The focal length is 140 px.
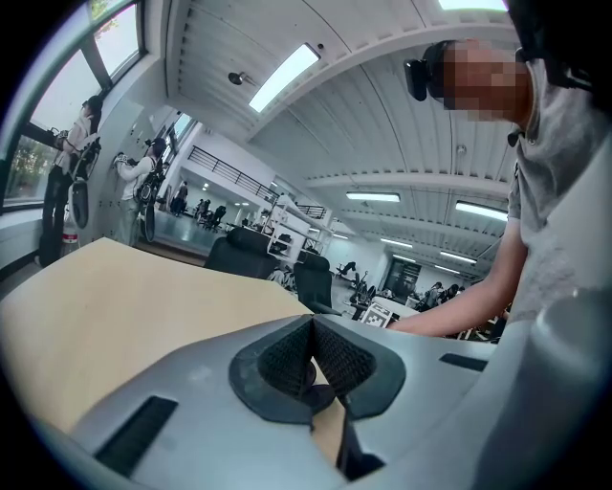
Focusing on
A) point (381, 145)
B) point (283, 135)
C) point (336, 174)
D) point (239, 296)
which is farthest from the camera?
point (336, 174)

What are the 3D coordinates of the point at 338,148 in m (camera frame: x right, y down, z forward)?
(0.504, -1.665, 2.207)

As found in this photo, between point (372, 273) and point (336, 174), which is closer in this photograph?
point (336, 174)

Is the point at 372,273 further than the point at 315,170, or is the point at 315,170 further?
the point at 372,273

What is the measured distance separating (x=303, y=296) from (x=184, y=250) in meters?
2.23

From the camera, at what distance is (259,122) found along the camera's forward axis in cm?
185.3

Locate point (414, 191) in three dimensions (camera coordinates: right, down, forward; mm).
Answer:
(2053, -1041, 2380)

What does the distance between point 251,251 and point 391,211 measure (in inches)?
147.71

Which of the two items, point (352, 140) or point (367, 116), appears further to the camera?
point (352, 140)

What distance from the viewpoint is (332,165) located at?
2.75m

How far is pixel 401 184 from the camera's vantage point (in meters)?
2.17

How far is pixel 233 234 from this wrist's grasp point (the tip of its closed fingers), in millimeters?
1095

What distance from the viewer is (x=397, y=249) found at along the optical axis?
14.665 ft

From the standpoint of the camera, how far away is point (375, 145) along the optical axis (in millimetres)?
1824

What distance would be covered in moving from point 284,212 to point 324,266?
1.98m

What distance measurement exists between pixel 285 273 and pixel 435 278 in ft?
16.25

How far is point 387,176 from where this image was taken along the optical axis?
2.27 meters

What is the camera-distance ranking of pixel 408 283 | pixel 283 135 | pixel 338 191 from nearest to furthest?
pixel 283 135 → pixel 338 191 → pixel 408 283

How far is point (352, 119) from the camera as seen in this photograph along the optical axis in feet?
5.00

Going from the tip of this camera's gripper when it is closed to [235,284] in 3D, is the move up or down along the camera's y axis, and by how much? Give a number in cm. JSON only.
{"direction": "down", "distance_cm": 13.8}

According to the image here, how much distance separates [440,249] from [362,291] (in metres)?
3.29

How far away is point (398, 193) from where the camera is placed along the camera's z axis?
2292 mm

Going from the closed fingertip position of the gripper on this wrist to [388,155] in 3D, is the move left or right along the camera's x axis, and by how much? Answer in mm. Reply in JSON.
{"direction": "right", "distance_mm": 1222}

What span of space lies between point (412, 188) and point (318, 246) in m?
2.84

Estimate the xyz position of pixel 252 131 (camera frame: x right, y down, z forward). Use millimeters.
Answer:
(-1034, -2064, 2132)

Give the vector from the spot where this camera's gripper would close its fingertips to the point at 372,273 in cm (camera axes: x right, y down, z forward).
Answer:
(202.0, 86.8, 431.0)

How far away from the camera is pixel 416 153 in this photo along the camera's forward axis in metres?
1.57
